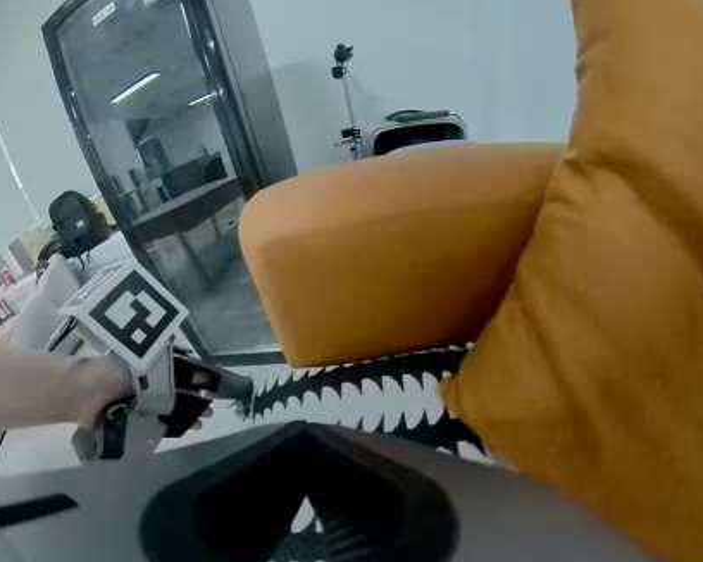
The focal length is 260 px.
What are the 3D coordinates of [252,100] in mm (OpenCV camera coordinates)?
(-187, -367, 446)

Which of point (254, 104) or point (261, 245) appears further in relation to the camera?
point (254, 104)

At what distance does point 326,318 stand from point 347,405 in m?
0.076

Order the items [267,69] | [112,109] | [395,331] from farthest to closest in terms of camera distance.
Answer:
[267,69] → [112,109] → [395,331]

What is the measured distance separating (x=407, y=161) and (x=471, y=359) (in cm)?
15.0

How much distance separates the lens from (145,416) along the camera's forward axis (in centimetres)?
15.5

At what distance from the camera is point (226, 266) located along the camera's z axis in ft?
1.900

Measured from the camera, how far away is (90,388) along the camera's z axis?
0.130 m

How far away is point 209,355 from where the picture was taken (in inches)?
28.32

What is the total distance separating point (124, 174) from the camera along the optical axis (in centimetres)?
42.0

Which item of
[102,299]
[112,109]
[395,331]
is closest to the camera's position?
[102,299]

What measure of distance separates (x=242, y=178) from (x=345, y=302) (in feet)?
1.253

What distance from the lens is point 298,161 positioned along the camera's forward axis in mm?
964

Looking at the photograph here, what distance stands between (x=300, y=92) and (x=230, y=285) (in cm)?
75.0

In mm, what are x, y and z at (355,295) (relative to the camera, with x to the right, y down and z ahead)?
(3, 11, 201)

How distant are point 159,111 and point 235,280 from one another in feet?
1.345

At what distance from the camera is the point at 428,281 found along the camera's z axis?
0.636 feet

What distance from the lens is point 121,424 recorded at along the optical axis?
0.139m

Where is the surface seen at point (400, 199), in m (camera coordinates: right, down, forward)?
(0.033, -0.054, 0.171)

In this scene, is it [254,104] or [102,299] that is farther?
[254,104]

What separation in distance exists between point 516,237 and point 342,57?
781 mm

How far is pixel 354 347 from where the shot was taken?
0.232 metres

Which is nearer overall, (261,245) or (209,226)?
(261,245)
